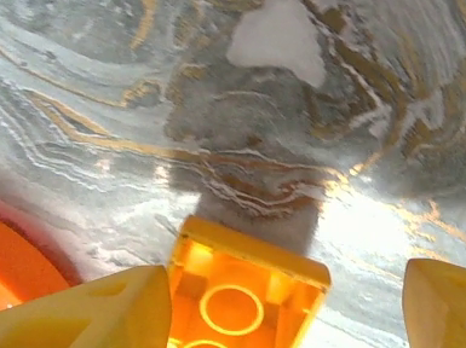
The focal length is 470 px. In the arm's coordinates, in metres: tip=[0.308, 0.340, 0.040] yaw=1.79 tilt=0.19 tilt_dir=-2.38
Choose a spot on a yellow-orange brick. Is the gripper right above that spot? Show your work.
Yellow-orange brick: pixel (239, 312)
Spot straight below the gripper: (291, 259)
Error right in the image ≈ -0.012 m
Error up in the image ≈ -0.013 m
Image right, in the arm's axes = (cos(yaw), sin(yaw)) = (cos(1.79), sin(1.79)) = (-0.217, 0.976)
Image up, in the arm's axes = (-sin(yaw), cos(yaw)) = (-0.976, -0.217)
Move = error right × image right + error up × image up = -0.012 × (-0.217, 0.976) + (-0.013) × (-0.976, -0.217) = (0.015, -0.009) m
Goal = tip + move = (0.308, 0.340) + (0.015, -0.009) = (0.323, 0.331) m
Length of the move = √(0.015² + (-0.009)²) = 0.017 m
Lined up (within 0.02 m)? 0.017 < 0.02, so yes
